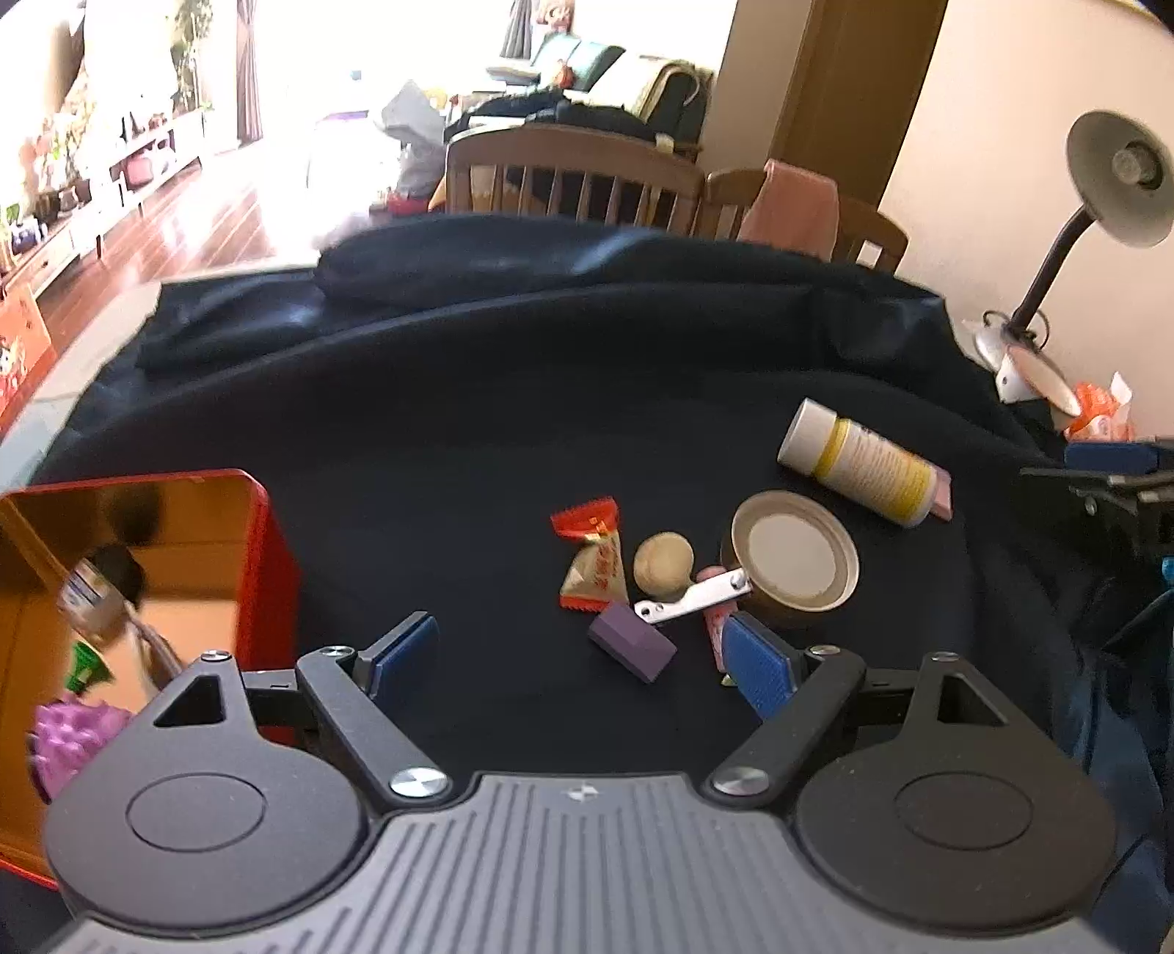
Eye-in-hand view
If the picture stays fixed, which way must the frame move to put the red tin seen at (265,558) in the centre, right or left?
Left
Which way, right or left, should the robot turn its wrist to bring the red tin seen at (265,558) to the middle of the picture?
Left
